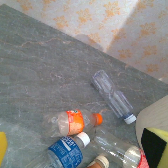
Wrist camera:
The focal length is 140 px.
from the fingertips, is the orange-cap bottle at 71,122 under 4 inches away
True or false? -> False.
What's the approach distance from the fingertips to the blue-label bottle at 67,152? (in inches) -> Approx. 4.3 inches.
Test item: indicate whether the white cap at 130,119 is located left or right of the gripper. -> Right.
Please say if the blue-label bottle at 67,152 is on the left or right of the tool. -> Left.
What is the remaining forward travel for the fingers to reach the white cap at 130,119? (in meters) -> Approx. 0.245 meters.
